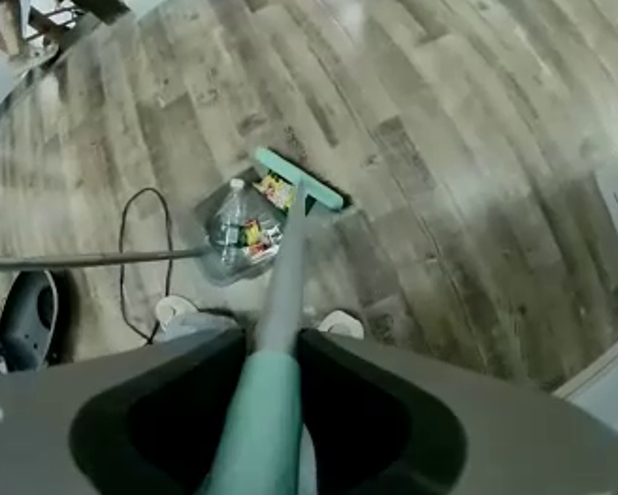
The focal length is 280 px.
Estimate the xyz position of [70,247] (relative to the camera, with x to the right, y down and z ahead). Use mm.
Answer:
(-847, 32, 819)

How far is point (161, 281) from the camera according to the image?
0.758 metres

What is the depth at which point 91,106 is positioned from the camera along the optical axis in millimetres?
793

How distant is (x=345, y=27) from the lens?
650 millimetres

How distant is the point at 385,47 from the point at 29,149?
1489mm

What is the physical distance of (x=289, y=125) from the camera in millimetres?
685

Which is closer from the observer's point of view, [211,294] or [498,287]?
[498,287]

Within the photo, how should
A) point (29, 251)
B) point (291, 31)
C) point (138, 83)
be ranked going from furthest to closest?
point (29, 251), point (138, 83), point (291, 31)

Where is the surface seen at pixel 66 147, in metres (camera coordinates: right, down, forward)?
(-0.933, -0.355, 0.816)

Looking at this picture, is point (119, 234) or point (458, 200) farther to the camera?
point (119, 234)

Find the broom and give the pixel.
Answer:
(296, 187)

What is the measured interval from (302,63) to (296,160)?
287 mm

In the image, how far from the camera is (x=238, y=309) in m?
0.723

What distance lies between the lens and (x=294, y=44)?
2.206ft

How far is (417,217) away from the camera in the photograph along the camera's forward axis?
0.648m

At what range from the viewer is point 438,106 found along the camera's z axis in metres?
0.627

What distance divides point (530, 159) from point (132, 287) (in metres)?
1.152

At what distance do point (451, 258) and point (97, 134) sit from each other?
3.845 feet
